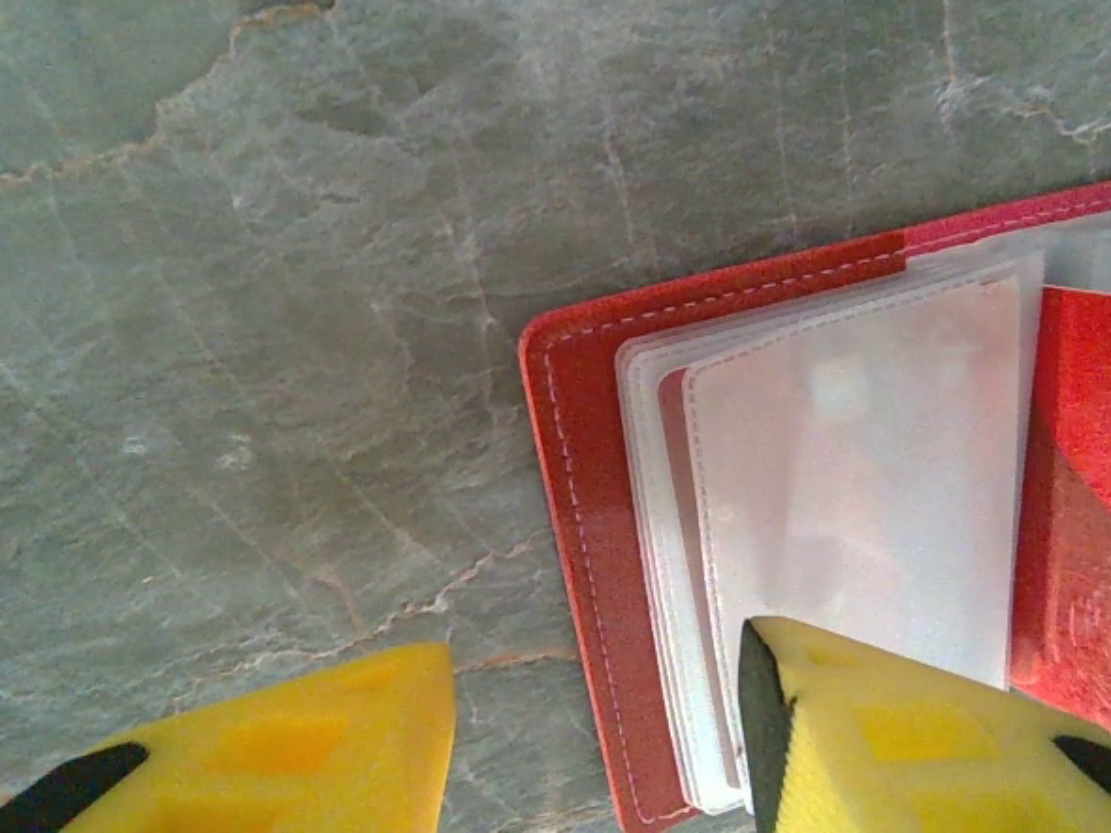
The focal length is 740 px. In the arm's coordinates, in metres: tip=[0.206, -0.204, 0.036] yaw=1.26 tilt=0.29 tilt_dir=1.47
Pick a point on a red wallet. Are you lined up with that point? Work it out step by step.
Red wallet: at (1108, 555)
Where the gripper would land: (555, 555)
Error right in the image ≈ 0.083 m
Error up in the image ≈ -0.003 m
Image right, in the arm's axes = (cos(yaw), sin(yaw)) = (cos(1.26), sin(1.26)) = (0.306, 0.952)
Image up, in the arm's axes = (-sin(yaw), cos(yaw)) = (-0.952, 0.306)
Move = error right × image right + error up × image up = 0.083 × (0.306, 0.952) + (-0.003) × (-0.952, 0.306) = (0.028, 0.078) m
Target = tip + move = (0.206, -0.204) + (0.028, 0.078) = (0.234, -0.126) m
Length of the move = √(0.028² + 0.078²) = 0.083 m
Lined up (within 0.02 m)? 0.083 ≥ 0.02, so no
